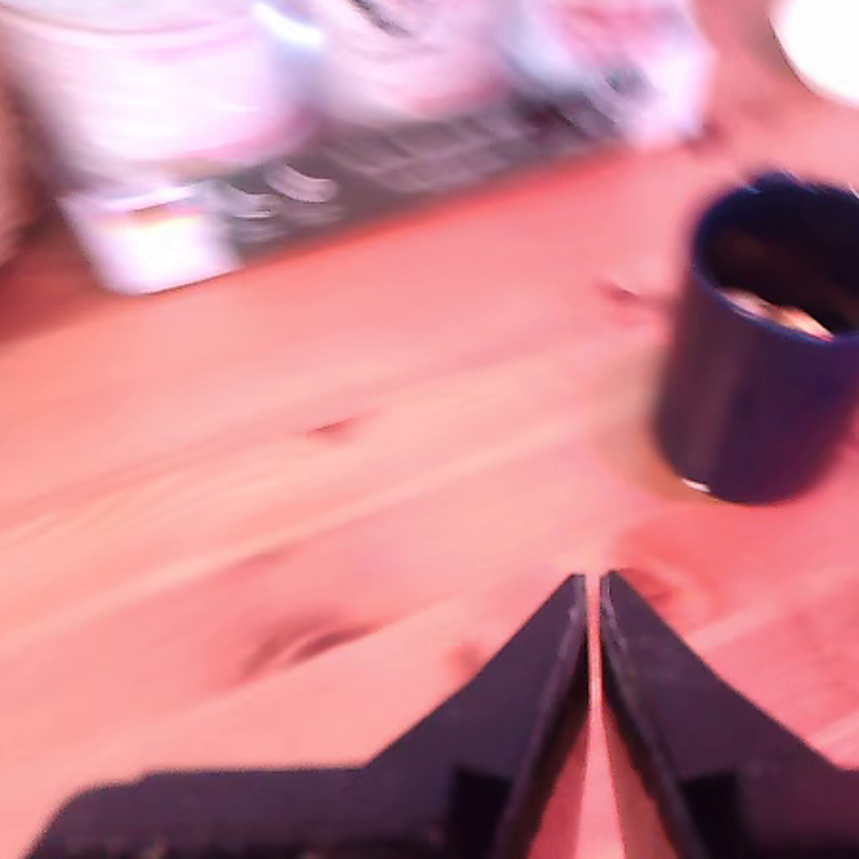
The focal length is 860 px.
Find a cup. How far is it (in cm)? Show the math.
Position in the image: (760, 397)
Edge pixels: (689, 482), (848, 189)
Size in the image = √((848 − 689)² + (482 − 189)²) = 333 px
Real size ≈ 12.3 cm
Depth = focal length × real size / size in the image = 860 × 12.3 / 333 = 31.8 cm
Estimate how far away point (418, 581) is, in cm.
31.1
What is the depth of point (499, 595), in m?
0.310
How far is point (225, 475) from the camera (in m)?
0.332
